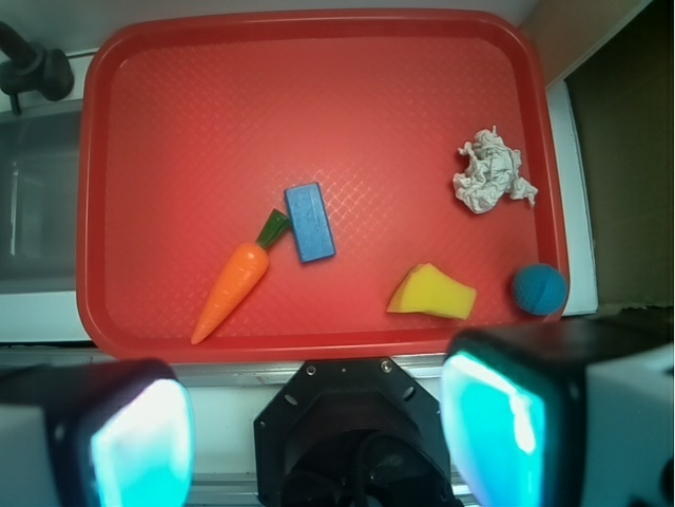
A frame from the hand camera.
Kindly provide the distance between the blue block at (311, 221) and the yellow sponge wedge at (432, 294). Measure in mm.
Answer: 116 mm.
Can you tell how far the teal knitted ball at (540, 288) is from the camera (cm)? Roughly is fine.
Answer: 28 cm.
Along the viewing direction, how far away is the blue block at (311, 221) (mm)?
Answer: 292 mm.
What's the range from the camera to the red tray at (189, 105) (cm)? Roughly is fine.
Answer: 31 cm.
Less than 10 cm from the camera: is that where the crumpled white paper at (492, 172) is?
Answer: No.
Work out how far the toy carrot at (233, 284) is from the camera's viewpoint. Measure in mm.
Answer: 281 mm.
